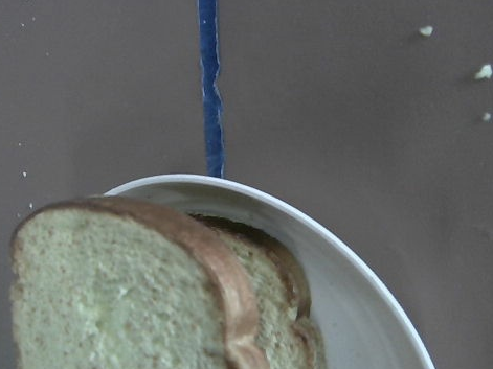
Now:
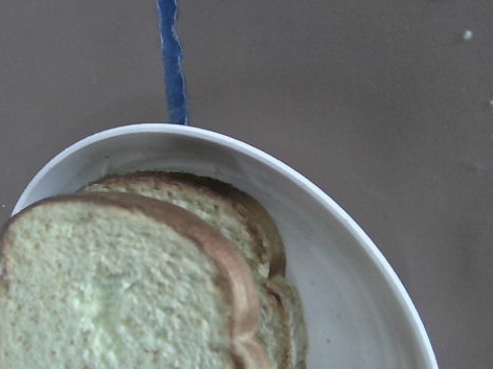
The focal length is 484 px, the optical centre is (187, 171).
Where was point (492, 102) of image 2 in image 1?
out of view
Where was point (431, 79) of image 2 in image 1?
[452, 153]
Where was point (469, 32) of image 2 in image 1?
[488, 115]
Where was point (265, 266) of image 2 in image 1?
[293, 310]
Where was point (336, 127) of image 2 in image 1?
[363, 186]
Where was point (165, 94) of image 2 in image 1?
[204, 142]
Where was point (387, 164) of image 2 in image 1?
[408, 224]
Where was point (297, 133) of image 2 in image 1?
[326, 188]
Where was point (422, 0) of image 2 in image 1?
[446, 82]
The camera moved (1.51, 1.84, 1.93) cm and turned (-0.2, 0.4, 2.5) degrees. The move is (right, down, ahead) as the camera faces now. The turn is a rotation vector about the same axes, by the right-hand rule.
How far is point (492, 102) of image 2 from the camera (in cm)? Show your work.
In image 1: out of view, so can't triangulate
Depth ≈ 15.0 cm
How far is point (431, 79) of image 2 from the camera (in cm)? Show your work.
In image 1: (452, 153)
Lens distortion: small
Corrected for the turn = (452, 153) rotated by (0.2, -0.4, -2.5) degrees = (447, 140)
Disparity in y = 140 - 79 = 61 px
Pixels from centre = 140 - 171 = -31 px
Depth = (focal length × move down - pixels from centre × move ahead) / disparity = (484 × 1.84 - (-31) × 1.93) / 61 = (890.56 - (-59.83)) / 61 = 950.39 / 61 = 15.6 cm
